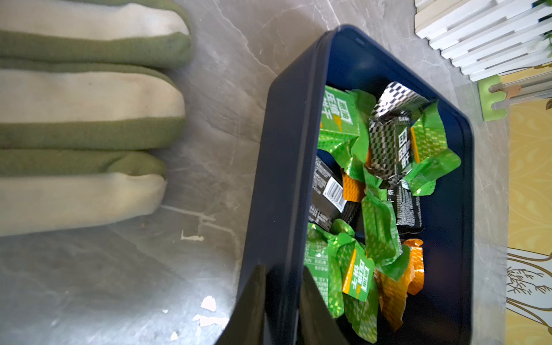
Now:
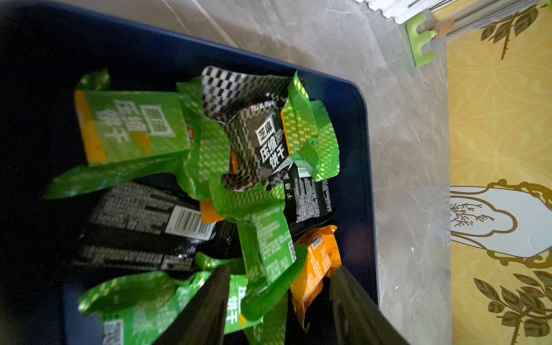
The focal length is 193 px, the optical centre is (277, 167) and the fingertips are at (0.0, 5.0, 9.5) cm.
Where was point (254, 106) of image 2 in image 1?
[400, 117]
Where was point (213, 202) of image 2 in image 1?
[362, 180]
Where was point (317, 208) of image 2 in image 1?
[413, 218]
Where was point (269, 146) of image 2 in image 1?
[402, 150]
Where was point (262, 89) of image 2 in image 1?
[411, 106]
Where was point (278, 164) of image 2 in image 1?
[405, 166]
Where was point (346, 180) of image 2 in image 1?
[435, 203]
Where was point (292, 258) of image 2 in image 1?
[400, 251]
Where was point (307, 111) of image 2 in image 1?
[439, 130]
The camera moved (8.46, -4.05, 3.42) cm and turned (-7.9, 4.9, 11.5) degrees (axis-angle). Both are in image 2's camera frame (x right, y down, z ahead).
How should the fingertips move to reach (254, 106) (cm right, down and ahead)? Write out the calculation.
Same point in image 1: (400, 117)
Lens distortion: small
With the camera's turn undone = (400, 117) rotated by (7.9, -4.9, -11.5) degrees = (369, 68)
Shift in x = 369 - 254 = 115 px
Pixels from centre = 369 - 277 = 92 px
Depth = (focal length · move right - pixels from centre · move ahead) / shift = (193 · 8.46 - 92 · 3.42) / 115 = (1632.78 - 314.64) / 115 = 1318.14 / 115 = 11.5 cm
Right of the camera ≈ -1.3 cm
Down from the camera ≈ -3.4 cm
From the fingertips = (right, down, depth) - fingertips = (-1.3, -3.4, 11.5) - (0.0, 5.0, 9.5) = (-1.3, -8.4, 2.0) cm
Between the fingers? no
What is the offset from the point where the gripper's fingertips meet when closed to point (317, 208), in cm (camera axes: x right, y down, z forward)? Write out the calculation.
Same point in image 1: (413, 218)
Lens distortion: small
With the camera's turn undone = (413, 218) rotated by (7.9, -4.9, -11.5) degrees = (392, 164)
Shift in x = 392 - 317 = 75 px
Pixels from centre = 392 - 277 = 115 px
Depth = (focal length · move right - pixels from centre · move ahead) / shift = (193 · 8.46 - 115 · 3.42) / 75 = (1632.78 - 393.3) / 75 = 1239.48 / 75 = 16.5 cm
Right of the camera ≈ 3.5 cm
Down from the camera ≈ 3.3 cm
From the fingertips = (right, down, depth) - fingertips = (3.5, 3.3, 16.5) - (0.0, 5.0, 9.5) = (3.5, -1.7, 7.0) cm
Between the fingers? no
